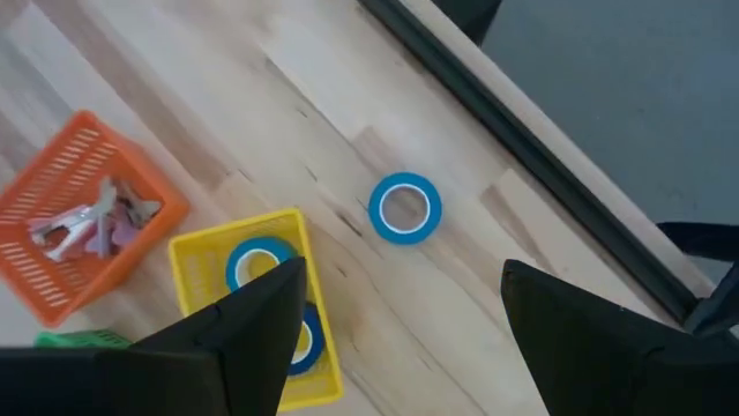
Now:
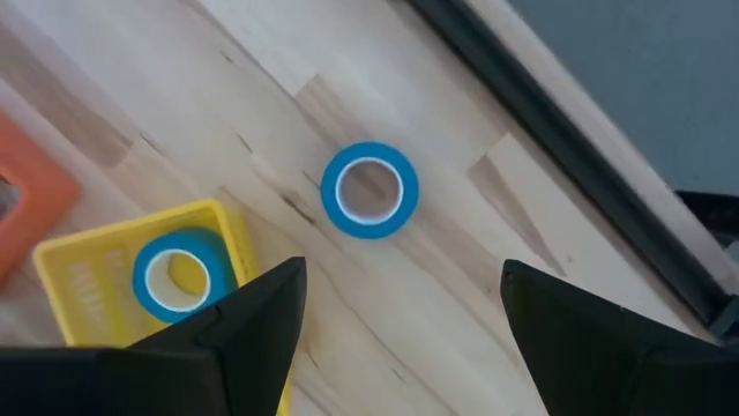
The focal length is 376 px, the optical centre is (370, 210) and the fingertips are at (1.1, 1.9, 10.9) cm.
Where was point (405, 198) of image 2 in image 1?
[431, 215]
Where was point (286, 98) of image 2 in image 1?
[344, 142]
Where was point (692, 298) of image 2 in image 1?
[669, 303]
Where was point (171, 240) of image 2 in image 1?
[258, 241]
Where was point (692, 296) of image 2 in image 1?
[667, 299]
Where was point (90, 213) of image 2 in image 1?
[195, 224]
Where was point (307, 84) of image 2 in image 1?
[361, 133]
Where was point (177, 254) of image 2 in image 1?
[260, 253]
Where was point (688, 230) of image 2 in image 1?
[664, 250]
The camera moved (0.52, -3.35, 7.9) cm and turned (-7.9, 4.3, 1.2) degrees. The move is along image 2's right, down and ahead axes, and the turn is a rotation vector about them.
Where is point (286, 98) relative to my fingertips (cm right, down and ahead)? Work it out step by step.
Match in image 1: (344, 142)
Lens distortion: small
Corrected for the turn = (344, 142) rotated by (7.9, -4.3, -1.2) degrees = (312, 87)
Parallax in x = 312 - 286 = 26 px
Pixels from centre = 312 - 370 = -58 px
Depth = (focal length × move right - pixels from centre × move ahead) / parallax = (376 × 0.52 - (-58) × 7.9) / 26 = (195.52 - (-458.2)) / 26 = 653.72 / 26 = 25.1 cm
Right of the camera = (x - centre x) × depth / focal length = (286 - 370) × 25.1 / 376 = -5.6 cm
Down from the camera = (y - centre y) × depth / focal length = (98 - 210) × 25.1 / 376 = -7.5 cm
Offset = (right, down, depth) - fingertips = (-5.6, -7.5, 25.1) - (1.1, 1.9, 10.9) = (-6.7, -9.4, 14.2) cm
Between the fingers? no
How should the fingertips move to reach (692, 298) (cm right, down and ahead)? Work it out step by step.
Match in image 1: (669, 303)
Lens distortion: small
Corrected for the turn = (669, 303) rotated by (7.9, -4.3, -1.2) degrees = (621, 241)
Parallax in x = 621 - 692 = -71 px
Pixels from centre = 621 - 370 = 251 px
Depth = (focal length × move right - pixels from centre × move ahead) / parallax = (376 × 0.52 - 251 × 7.9) / (-71) = (195.52 - 1982.9) / (-71) = -1787.38 / (-71) = 25.2 cm
Right of the camera ≈ 21.9 cm
Down from the camera ≈ 6.0 cm
Offset = (right, down, depth) - fingertips = (21.9, 6.0, 25.2) - (1.1, 1.9, 10.9) = (20.8, 4.1, 14.3) cm
Between the fingers? no
